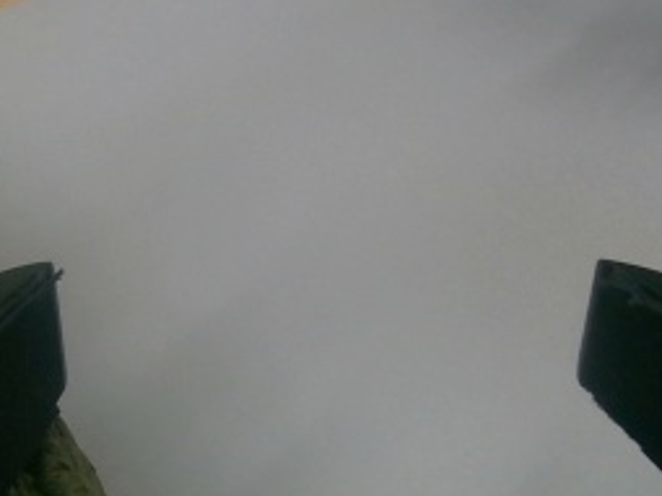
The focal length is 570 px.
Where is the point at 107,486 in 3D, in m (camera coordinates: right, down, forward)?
(-0.079, 0.084, 0.189)

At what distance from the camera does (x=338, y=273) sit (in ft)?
0.865

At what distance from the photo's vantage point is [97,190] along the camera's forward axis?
0.882ft

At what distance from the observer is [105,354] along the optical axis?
0.716ft

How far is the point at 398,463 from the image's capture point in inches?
8.46

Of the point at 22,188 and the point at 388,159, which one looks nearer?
the point at 22,188

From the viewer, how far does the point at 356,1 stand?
16.43 inches

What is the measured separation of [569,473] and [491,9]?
13.42 inches

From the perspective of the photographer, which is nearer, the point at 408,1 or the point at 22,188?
the point at 22,188

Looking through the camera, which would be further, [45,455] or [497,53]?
[497,53]

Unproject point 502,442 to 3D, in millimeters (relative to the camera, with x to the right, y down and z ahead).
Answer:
(66, 76, 228)

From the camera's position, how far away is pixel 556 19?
0.442 m

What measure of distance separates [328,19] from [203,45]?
9.3 cm

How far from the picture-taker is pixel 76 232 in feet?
0.826

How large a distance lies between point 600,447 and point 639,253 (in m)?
0.115

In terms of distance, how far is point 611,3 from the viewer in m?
0.470

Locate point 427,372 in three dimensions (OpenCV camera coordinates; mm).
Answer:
(39, 52, 241)

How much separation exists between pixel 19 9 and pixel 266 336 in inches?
11.39

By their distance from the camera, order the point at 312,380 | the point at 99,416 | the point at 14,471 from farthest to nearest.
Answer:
the point at 312,380 > the point at 99,416 > the point at 14,471

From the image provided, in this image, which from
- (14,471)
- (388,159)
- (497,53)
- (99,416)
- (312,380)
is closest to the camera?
(14,471)

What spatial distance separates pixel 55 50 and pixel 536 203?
29.6 cm

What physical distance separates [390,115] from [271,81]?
2.97 inches

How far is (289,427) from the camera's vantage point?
215 millimetres
